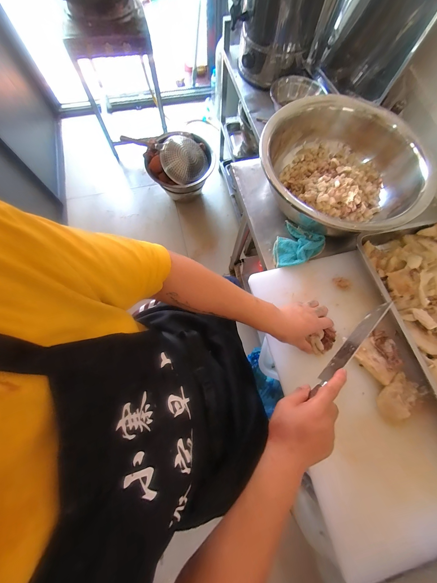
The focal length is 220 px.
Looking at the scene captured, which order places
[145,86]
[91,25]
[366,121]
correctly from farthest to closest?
[145,86] > [91,25] > [366,121]

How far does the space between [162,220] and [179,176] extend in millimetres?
375

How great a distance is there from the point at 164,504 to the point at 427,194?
73.8 cm

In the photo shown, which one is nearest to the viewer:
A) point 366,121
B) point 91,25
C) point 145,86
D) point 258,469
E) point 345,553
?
point 258,469

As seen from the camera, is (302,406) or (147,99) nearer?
(302,406)

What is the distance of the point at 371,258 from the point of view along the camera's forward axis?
0.544 meters

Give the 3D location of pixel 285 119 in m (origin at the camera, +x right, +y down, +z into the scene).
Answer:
(0.181, -0.466, 0.593)

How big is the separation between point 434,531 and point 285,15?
4.845 feet

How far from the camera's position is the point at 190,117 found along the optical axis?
175.2 centimetres

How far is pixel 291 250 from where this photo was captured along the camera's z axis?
58.7cm

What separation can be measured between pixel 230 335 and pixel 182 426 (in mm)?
331

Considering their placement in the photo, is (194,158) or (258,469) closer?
(258,469)

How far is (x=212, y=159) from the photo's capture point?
1340 millimetres

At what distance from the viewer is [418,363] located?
18.84 inches

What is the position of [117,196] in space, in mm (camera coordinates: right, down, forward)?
(-697, -658, 1539)

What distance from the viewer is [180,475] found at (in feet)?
0.814

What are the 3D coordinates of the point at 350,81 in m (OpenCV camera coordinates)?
(0.619, -0.982, 1.018)

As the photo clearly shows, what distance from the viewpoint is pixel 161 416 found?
0.269 m

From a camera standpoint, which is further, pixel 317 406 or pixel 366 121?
pixel 366 121

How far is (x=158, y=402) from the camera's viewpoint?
273 mm

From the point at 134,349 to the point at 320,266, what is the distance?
0.501 meters

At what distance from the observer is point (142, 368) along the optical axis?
26.7cm

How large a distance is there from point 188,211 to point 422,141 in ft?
4.026
